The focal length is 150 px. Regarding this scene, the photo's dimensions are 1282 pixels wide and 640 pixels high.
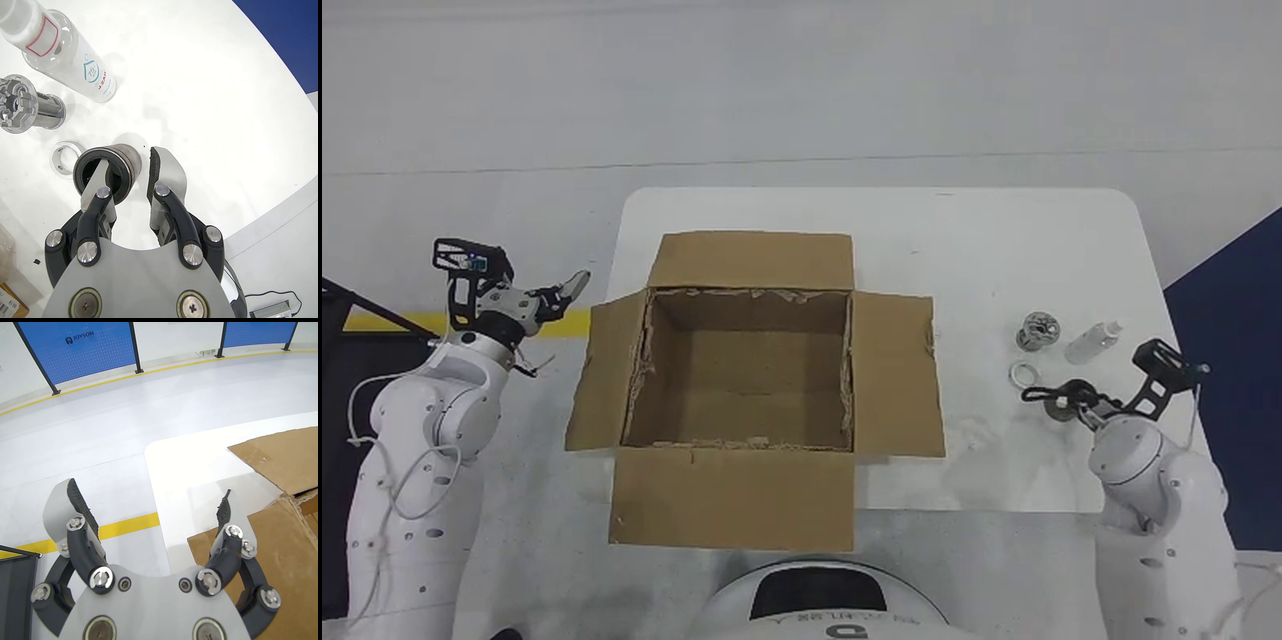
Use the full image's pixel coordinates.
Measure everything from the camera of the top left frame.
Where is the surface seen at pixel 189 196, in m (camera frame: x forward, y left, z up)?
(0.187, -0.036, -0.049)

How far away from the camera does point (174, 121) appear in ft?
0.57

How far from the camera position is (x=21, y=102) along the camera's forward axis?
0.12 m

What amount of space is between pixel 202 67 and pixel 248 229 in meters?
1.03

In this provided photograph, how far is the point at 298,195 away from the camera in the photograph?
858 mm

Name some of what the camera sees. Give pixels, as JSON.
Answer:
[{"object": "clear bottle", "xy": [75, 69]}, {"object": "black-rimmed metal cylinder", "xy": [96, 151]}, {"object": "label", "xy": [0, 304]}, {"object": "small metal ring", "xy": [64, 157]}]

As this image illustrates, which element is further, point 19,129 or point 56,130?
point 56,130

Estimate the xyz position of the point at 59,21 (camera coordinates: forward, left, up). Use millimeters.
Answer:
(73, 59, 82)

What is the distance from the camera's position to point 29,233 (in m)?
0.20

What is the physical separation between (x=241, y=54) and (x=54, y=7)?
0.25 m

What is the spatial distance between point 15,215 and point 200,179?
281 millimetres

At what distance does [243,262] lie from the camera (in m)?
0.91

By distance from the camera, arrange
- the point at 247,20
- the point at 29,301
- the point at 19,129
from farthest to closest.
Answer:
the point at 29,301, the point at 247,20, the point at 19,129

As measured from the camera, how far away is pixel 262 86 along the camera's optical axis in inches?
6.55

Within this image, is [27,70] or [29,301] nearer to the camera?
[27,70]

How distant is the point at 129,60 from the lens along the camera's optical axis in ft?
0.55

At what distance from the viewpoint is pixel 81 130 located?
7.07 inches

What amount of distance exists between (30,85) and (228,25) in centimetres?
22.4
